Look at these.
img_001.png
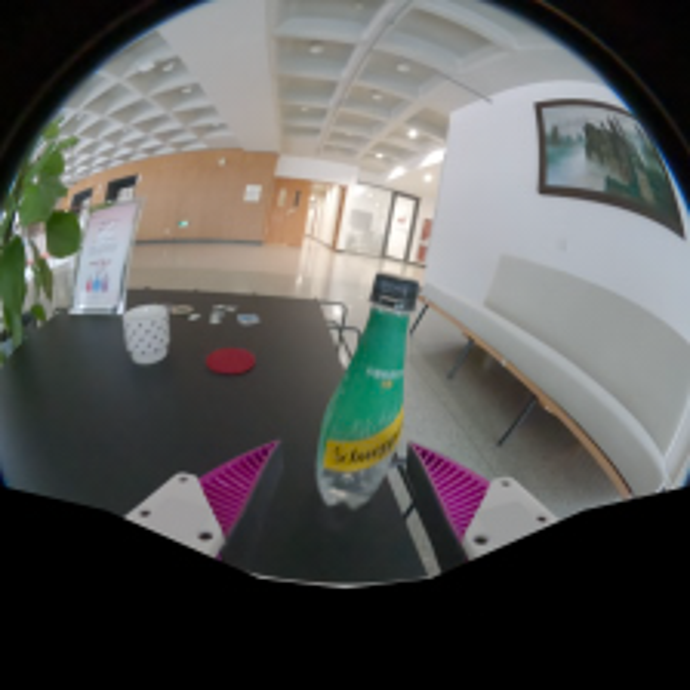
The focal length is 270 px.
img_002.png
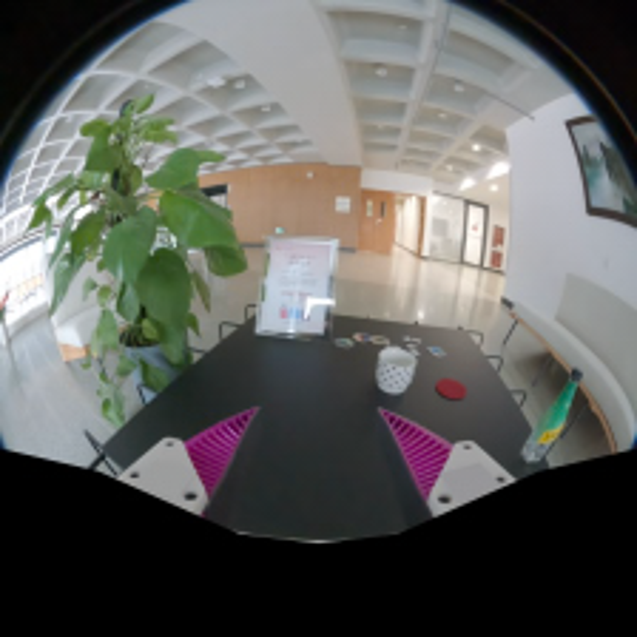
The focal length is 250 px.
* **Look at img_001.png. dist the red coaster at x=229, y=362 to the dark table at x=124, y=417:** 22.1 cm
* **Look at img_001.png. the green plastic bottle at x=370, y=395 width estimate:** 4.7 cm
